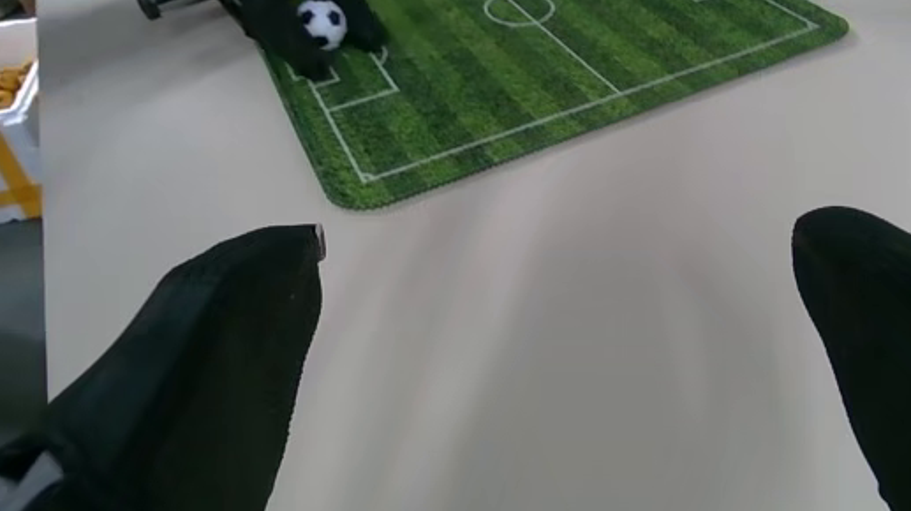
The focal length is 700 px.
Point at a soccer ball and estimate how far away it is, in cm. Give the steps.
Location: (321, 18)
Endpoints: (311, 1), (339, 43)
Apparent size = √((339 − 311)² + (43 − 1)²) = 50 px
Physical size ≈ 2.1 cm
Distance from the camera = focal length × physical size / apparent size = 700 × 2.1 / 50 = 29.4 cm
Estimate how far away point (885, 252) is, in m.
0.080
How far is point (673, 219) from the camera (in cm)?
21.8
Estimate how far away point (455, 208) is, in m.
0.226
